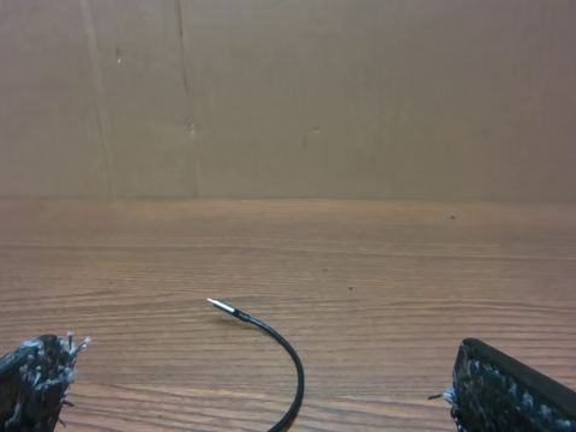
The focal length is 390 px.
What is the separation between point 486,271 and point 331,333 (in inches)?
8.25

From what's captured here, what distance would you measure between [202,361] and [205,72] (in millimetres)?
409

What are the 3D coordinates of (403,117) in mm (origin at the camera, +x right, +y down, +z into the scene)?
(169, -145, 578)

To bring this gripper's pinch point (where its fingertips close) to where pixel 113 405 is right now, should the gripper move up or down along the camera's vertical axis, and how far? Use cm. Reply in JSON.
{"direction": "down", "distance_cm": 11.0}

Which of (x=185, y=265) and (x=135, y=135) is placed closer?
(x=185, y=265)

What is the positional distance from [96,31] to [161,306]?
0.415 m

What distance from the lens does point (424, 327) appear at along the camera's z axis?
370 millimetres

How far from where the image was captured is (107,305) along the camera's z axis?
15.58 inches

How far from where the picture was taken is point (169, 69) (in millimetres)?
561

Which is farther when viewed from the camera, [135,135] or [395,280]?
[135,135]

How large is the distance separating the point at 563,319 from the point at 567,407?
386 millimetres

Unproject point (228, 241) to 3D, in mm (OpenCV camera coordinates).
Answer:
(-79, 34, 515)

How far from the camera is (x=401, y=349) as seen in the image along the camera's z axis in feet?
1.133

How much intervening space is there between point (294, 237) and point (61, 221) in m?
0.354

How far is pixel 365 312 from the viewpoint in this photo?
1.277 feet

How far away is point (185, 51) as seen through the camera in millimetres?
550

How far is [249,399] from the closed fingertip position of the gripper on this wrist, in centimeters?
23.0

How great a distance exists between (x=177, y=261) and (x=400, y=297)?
261 mm

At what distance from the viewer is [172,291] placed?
417 mm

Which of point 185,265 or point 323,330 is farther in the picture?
point 185,265

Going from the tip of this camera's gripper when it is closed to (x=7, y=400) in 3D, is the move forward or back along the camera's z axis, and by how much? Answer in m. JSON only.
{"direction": "back", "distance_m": 0.026}

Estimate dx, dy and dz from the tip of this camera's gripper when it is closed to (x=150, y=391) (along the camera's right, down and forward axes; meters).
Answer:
(-0.103, 0.105, 0.207)

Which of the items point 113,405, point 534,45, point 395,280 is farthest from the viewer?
point 534,45

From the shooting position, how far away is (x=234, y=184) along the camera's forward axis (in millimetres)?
632

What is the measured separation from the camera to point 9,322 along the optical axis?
1.214 ft

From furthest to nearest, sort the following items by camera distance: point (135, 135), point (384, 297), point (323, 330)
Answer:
point (135, 135) > point (384, 297) > point (323, 330)

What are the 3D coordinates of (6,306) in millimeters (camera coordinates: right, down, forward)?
(-296, 95, 391)
